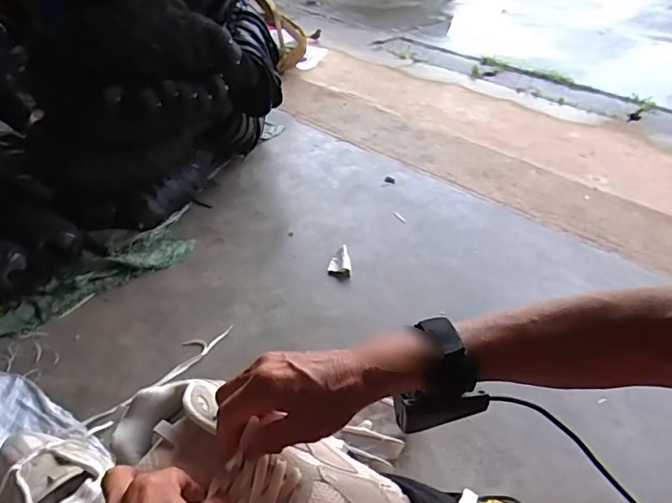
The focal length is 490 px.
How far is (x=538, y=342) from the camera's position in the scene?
0.352m

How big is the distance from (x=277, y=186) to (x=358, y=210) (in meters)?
0.357

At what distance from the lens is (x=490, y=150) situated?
87.71 inches

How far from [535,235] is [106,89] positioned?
54.13 inches

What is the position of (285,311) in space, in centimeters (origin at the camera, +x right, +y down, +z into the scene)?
(-14.3, 16.8, 138.7)

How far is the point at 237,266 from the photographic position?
4.984ft

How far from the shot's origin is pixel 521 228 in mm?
1690

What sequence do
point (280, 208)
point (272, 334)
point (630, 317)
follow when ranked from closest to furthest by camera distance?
point (630, 317) < point (272, 334) < point (280, 208)

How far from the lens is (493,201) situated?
6.116 feet

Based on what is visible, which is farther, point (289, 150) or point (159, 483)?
point (289, 150)

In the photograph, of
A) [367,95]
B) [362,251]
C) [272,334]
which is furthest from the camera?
[367,95]

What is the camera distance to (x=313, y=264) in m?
1.556

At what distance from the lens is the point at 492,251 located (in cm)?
160.2

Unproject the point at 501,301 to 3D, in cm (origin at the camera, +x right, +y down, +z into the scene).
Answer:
(49.3, 14.9, 146.0)

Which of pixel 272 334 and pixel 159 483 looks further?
pixel 272 334

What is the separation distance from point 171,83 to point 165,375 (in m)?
0.789

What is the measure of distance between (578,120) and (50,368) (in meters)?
2.578

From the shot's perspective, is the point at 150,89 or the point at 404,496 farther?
the point at 150,89

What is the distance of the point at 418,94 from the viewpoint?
282.4cm

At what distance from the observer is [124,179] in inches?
60.23

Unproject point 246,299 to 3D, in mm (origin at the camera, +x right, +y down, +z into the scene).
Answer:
(-255, 139, 1412)

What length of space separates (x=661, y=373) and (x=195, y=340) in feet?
3.592

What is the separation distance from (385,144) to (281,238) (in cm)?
83.3
